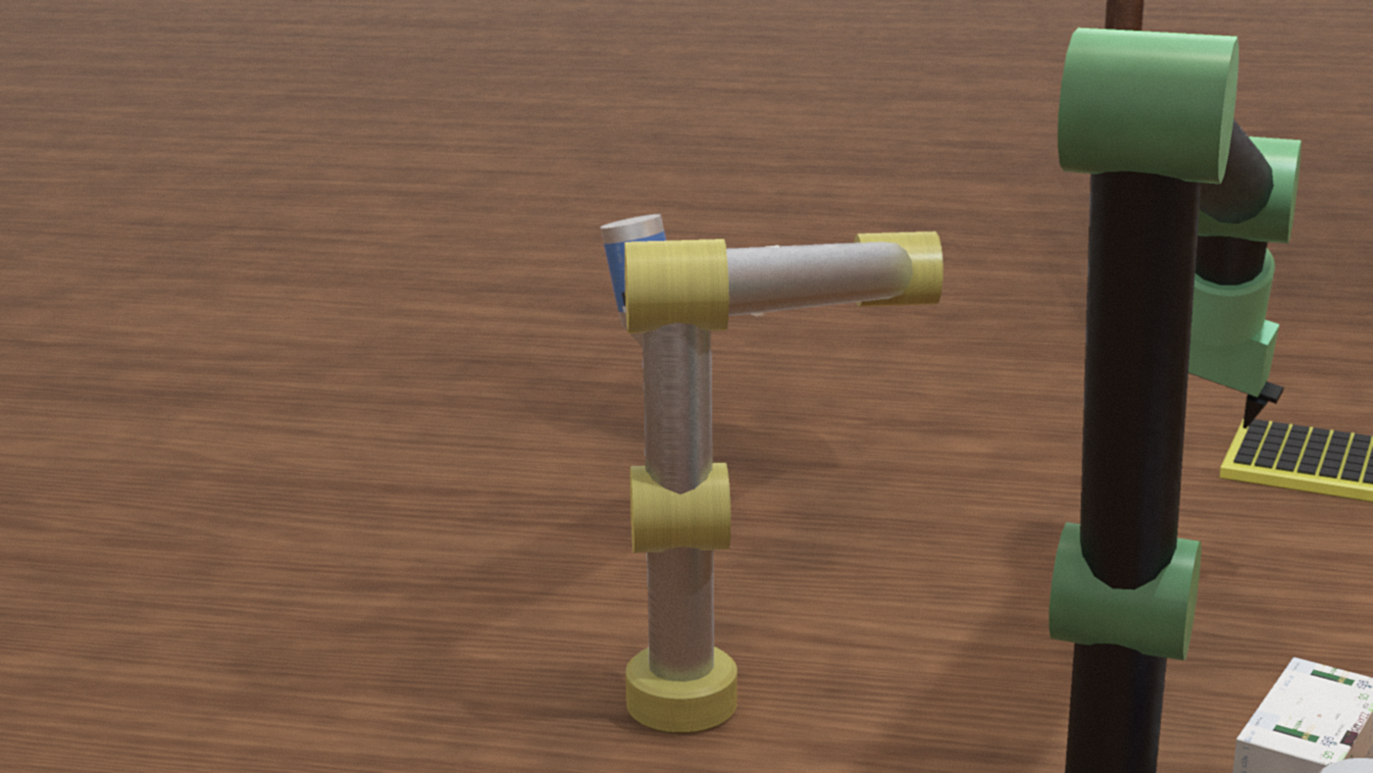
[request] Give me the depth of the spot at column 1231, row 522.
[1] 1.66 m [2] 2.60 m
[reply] [1]
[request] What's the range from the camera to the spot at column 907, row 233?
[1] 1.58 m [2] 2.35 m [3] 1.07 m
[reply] [1]
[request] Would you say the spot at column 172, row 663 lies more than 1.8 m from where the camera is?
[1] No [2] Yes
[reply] [1]
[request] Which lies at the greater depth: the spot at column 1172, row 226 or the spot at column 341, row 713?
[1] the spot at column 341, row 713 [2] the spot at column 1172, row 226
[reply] [1]
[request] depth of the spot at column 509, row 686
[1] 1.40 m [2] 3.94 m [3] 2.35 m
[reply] [1]
